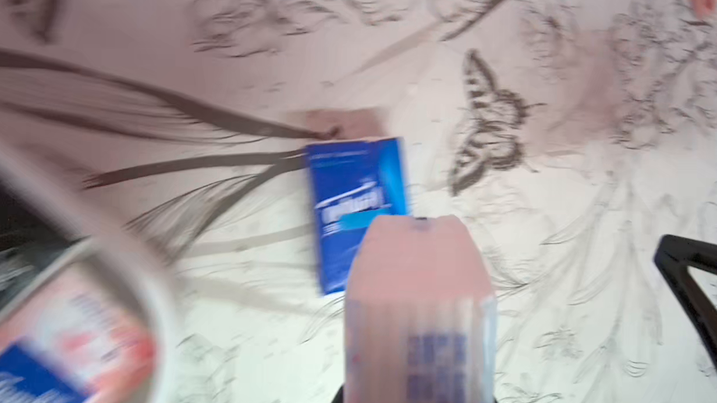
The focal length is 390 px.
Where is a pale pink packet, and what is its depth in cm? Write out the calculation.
Location: (419, 313)
Edges: (344, 377), (493, 379)
Span in the image = sqrt((493 - 344)^2 + (379 - 377)^2) = 149 px
True span ≈ 2.6 cm
Depth = focal length * true span / span in the image = 390 * 2.6 / 149 = 6.8 cm
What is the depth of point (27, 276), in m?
0.141
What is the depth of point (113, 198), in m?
0.189
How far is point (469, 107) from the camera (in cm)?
25.0
